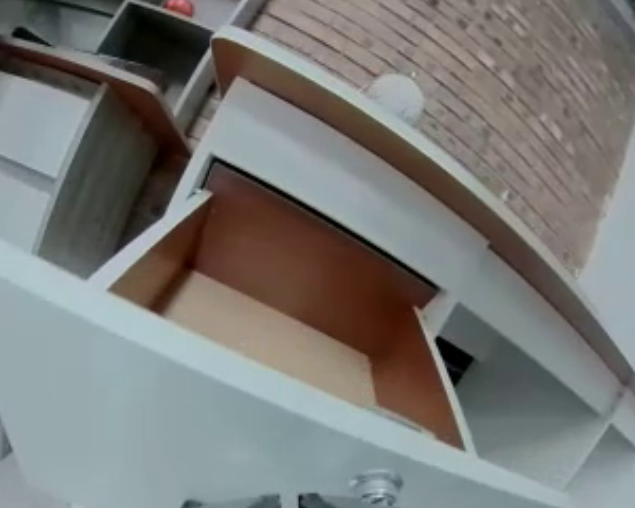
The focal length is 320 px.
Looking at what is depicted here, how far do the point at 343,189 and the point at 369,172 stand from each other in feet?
0.106

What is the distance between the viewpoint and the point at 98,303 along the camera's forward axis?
0.073 m

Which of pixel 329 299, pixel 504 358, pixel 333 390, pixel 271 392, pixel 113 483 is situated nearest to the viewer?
pixel 271 392

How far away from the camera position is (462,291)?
14.35 inches

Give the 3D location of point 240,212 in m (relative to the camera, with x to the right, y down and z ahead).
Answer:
(-0.083, -0.047, 0.350)

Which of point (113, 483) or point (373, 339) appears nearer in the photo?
point (113, 483)

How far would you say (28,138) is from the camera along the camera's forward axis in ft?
1.224

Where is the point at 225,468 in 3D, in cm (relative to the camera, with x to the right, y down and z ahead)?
(-3.2, 7.5, 9.2)

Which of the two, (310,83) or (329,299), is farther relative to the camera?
(329,299)

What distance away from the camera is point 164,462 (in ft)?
0.304

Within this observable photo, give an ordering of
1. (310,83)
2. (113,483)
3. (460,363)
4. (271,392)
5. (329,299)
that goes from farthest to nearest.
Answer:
1. (460,363)
2. (329,299)
3. (310,83)
4. (113,483)
5. (271,392)

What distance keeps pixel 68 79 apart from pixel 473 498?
627mm

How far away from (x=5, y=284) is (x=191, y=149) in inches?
27.80

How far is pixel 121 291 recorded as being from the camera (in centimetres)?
18.0

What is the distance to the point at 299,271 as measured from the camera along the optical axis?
0.379 m

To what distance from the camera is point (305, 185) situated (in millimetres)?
321

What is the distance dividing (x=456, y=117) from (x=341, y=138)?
2.737 ft

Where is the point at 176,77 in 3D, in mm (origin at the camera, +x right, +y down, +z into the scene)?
(-351, -479, 783)

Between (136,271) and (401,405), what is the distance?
28.2 centimetres

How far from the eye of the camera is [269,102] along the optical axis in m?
0.310

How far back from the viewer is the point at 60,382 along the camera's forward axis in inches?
3.04

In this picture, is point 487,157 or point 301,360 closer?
point 301,360
